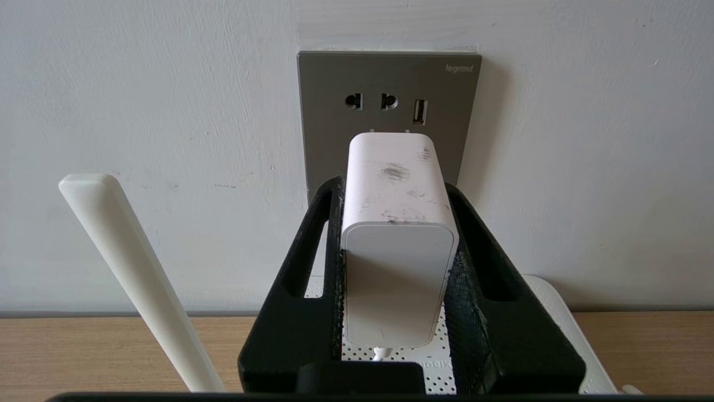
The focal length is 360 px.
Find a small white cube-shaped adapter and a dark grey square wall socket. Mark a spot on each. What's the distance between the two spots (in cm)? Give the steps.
Small white cube-shaped adapter: pixel (397, 245), depth ≈ 9.2 cm
Dark grey square wall socket: pixel (334, 129), depth ≈ 18.3 cm
Offset across the image ≈ 5.4 cm
Depth offset = 18.3 - 9.2 = 9.1 cm
Distance = √(offset across the image² + depth offset²) = √(5.4² + 9.1²) = 10.6 cm
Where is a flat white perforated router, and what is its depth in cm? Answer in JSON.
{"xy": [563, 313], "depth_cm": 22.4}
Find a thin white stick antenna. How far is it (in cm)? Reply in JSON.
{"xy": [139, 284], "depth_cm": 11.6}
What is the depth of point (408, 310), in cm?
10.8
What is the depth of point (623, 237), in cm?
23.6
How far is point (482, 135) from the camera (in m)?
0.194
